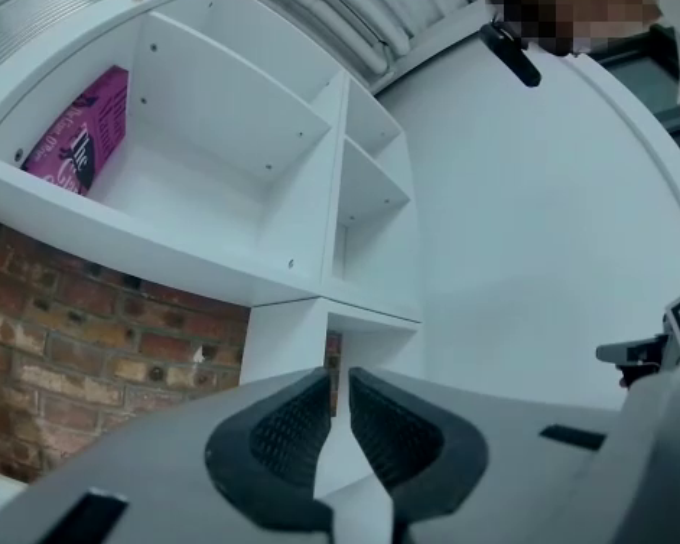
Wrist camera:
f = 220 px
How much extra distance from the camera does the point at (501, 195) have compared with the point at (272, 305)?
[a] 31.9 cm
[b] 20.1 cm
b
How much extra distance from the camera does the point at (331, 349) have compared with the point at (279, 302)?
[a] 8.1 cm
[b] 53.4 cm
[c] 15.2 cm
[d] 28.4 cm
d
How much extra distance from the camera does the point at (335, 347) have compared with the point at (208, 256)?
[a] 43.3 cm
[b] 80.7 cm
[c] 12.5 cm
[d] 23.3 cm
a
